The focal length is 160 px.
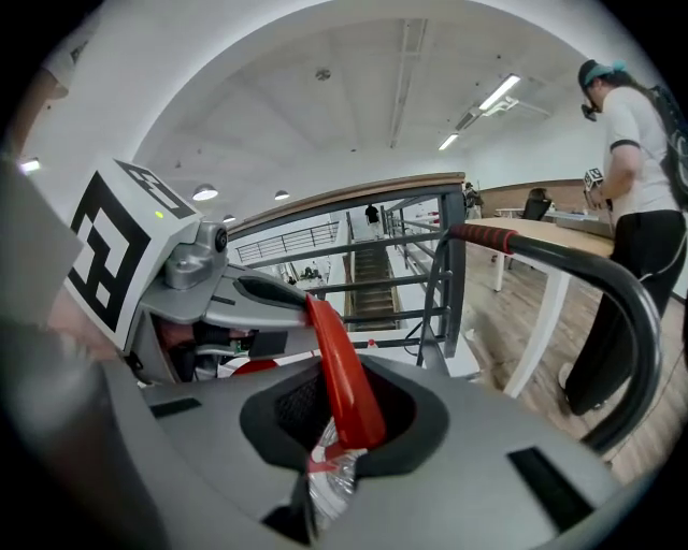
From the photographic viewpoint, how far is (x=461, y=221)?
0.561m

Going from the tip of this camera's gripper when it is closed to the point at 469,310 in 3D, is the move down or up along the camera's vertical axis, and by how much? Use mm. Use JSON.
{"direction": "down", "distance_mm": 269}

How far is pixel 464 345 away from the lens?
2.773ft

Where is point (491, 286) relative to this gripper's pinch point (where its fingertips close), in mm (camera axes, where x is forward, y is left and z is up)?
(1436, -1716, -65)

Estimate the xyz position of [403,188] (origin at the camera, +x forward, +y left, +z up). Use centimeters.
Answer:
(55.5, -21.5, 33.4)

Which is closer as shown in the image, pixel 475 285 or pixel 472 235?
pixel 472 235

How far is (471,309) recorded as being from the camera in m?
1.281

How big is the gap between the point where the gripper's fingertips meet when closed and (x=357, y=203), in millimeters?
614

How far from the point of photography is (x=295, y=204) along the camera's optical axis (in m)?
0.646

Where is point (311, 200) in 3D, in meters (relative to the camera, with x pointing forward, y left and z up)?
(0.630, 0.148, 0.316)

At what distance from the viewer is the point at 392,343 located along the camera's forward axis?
833 millimetres

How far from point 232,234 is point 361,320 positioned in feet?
2.715

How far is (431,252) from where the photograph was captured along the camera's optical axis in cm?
101.9

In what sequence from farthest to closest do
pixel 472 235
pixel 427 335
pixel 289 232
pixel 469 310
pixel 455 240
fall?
1. pixel 289 232
2. pixel 469 310
3. pixel 455 240
4. pixel 427 335
5. pixel 472 235

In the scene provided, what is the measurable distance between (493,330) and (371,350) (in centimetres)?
102.5

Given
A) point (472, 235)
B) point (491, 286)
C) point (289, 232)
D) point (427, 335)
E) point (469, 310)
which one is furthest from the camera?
point (289, 232)

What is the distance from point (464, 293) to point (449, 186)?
1.475 metres

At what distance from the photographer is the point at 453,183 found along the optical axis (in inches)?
20.12

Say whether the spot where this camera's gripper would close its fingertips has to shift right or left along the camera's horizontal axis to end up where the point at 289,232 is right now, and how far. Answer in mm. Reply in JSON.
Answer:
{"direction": "left", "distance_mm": 2658}

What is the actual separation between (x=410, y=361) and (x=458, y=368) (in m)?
0.284

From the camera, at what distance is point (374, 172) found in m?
5.523

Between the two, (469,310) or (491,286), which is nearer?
(469,310)

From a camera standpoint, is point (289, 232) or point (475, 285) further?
point (289, 232)

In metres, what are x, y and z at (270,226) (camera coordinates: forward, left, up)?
(0.715, 0.365, 0.240)

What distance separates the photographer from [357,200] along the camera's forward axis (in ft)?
1.988

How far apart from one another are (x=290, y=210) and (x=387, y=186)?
411 mm

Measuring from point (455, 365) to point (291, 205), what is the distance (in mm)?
1173
